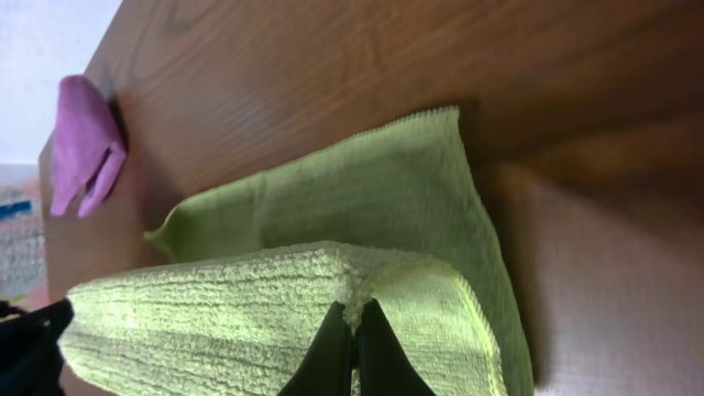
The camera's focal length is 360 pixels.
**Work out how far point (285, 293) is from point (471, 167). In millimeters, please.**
around 93 millimeters

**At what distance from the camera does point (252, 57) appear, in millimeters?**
around 256 millimeters

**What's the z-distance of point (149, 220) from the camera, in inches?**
around 15.3 inches

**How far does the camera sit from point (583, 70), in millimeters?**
around 125 millimeters

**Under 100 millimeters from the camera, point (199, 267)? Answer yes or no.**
no

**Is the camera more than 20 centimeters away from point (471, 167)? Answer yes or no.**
no

